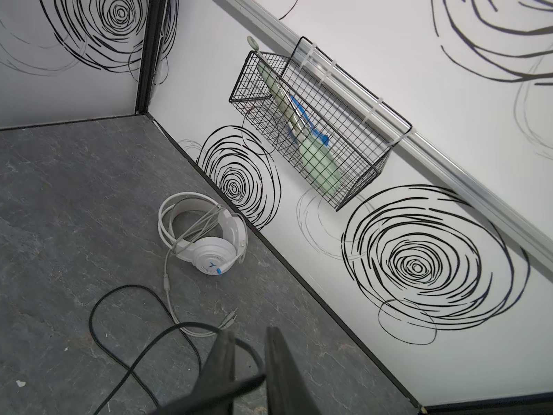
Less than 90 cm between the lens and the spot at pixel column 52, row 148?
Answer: Yep.
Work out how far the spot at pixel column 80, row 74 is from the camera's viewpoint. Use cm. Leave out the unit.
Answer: 55.9
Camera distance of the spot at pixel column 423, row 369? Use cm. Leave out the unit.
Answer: 62.4
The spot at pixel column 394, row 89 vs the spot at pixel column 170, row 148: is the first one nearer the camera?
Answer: Yep.
